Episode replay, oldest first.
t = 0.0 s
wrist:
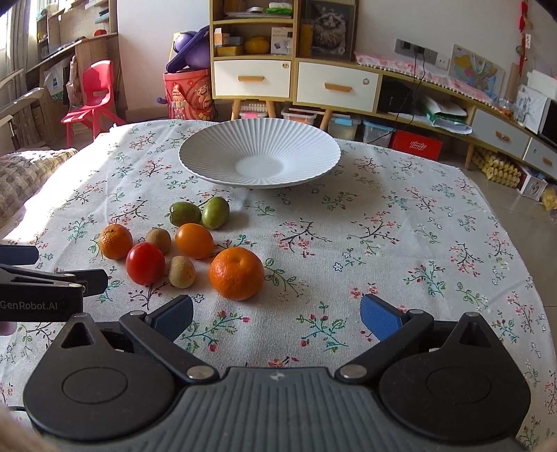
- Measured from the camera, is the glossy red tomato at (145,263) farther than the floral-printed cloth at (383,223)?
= nope
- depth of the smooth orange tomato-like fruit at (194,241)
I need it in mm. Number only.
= 218
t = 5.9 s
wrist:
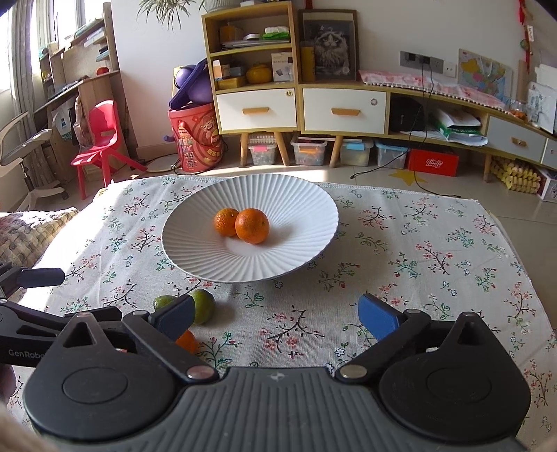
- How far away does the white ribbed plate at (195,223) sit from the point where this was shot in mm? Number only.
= 324
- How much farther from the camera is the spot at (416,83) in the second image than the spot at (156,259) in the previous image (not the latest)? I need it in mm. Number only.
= 674
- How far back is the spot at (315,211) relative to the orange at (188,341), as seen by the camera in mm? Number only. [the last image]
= 113
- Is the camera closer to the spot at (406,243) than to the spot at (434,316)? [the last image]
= nope
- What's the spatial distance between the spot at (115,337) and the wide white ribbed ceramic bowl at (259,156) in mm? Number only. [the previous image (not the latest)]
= 330
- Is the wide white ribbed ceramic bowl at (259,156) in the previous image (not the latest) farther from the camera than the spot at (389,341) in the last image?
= yep
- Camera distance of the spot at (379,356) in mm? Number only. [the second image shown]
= 61
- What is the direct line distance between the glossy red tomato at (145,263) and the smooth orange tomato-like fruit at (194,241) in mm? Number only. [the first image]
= 48
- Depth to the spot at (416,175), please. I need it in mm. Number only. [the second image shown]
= 1097
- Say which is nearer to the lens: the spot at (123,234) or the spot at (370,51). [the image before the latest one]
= spot at (123,234)
